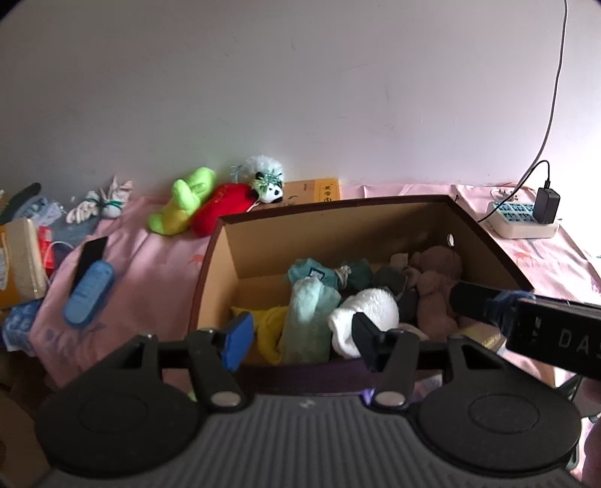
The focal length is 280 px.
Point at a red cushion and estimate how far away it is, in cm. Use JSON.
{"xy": [230, 199], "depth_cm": 53.8}
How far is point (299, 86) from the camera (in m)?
0.52
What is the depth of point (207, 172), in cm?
59.0
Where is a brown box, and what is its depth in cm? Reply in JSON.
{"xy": [253, 248], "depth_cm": 38.4}
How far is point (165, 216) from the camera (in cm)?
52.8
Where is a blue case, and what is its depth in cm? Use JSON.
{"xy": [88, 295], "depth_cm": 37.8}
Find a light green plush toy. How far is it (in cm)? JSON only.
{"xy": [191, 192], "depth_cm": 51.4}
